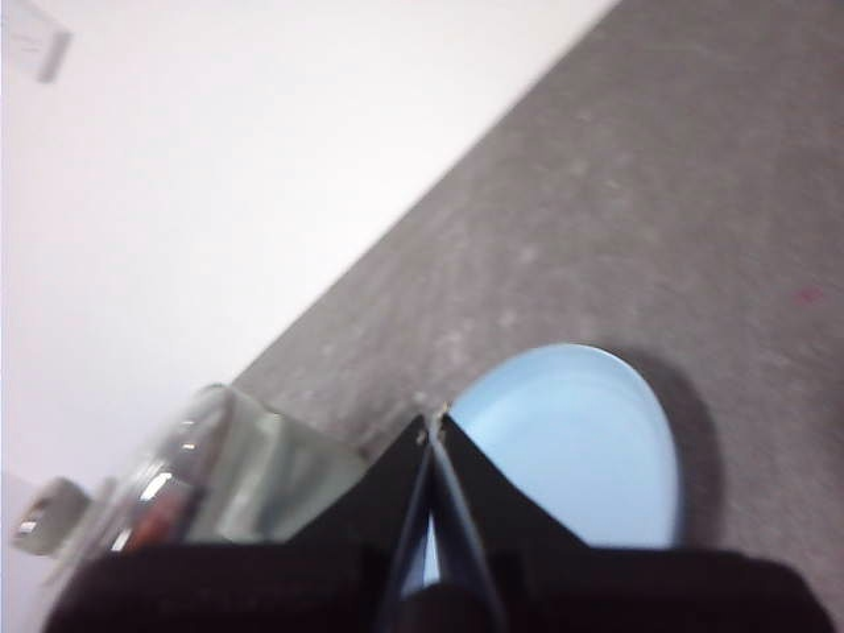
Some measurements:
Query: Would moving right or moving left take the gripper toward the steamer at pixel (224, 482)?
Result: left
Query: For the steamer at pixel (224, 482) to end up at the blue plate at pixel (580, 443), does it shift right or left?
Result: right
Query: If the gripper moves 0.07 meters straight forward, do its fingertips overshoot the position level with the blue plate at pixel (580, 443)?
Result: no
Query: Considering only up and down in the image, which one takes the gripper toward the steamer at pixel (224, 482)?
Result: down
